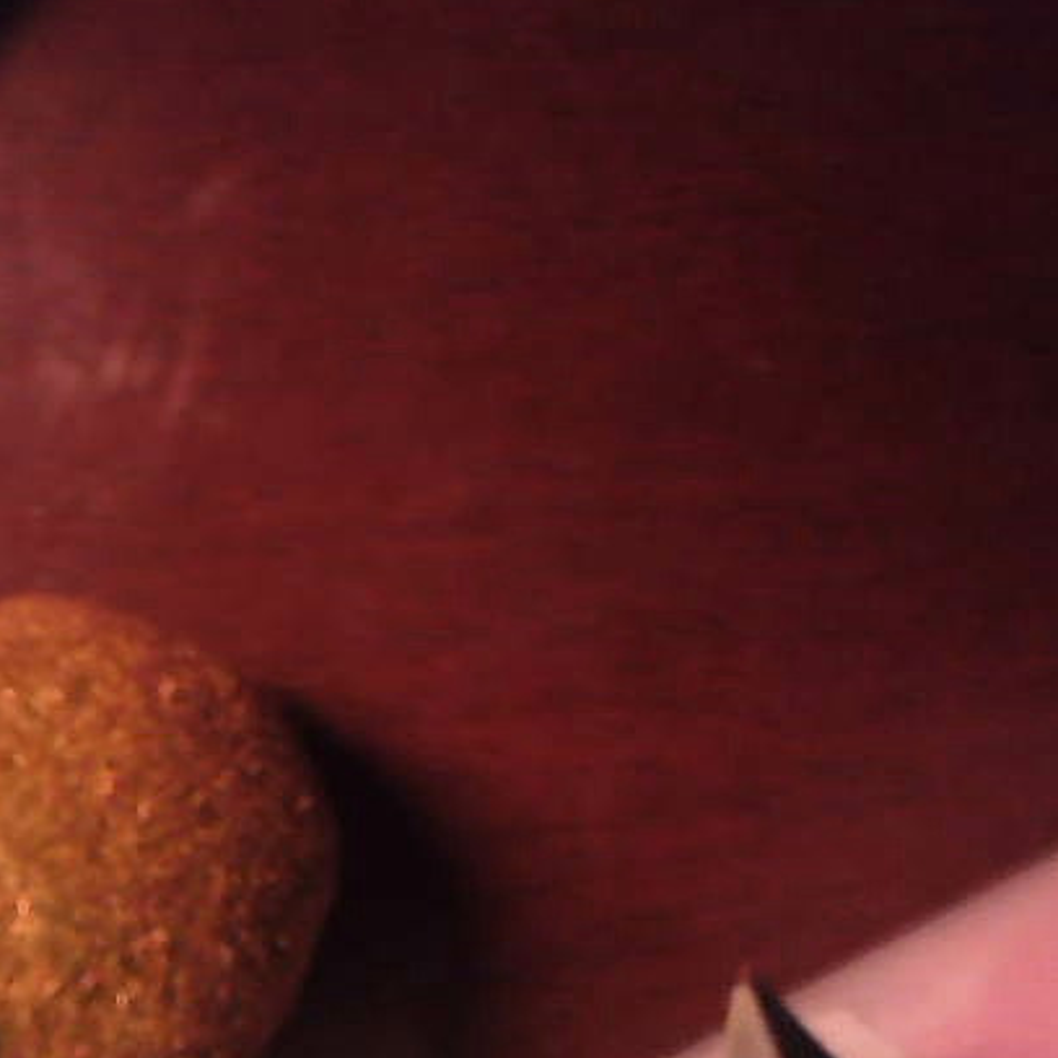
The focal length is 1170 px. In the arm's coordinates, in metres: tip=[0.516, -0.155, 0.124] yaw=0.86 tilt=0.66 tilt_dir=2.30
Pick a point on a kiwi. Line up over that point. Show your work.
Kiwi: pixel (3, 867)
Going straight down, the gripper lands at: (312, 940)
Offset right in the picture ≈ -0.028 m
Offset up in the picture ≈ 0.009 m
Picture right, in the arm's axes = (cos(yaw), sin(yaw)) = (cos(0.86), sin(0.86)) = (0.652, 0.758)
Picture up, in the arm's axes = (-sin(yaw), cos(yaw)) = (-0.758, 0.652)
Move = offset right × picture right + offset up × picture up = -0.028 × (0.652, 0.758) + 0.009 × (-0.758, 0.652) = (-0.025, -0.015) m
Target = tip + move = (0.516, -0.155) + (-0.025, -0.015) = (0.491, -0.170) m
Distance to move = √((-0.025)² + (-0.015)²) = 0.029 m
Lined up to begin with (within 0.02 m)? 0.029 ≥ 0.02, so no
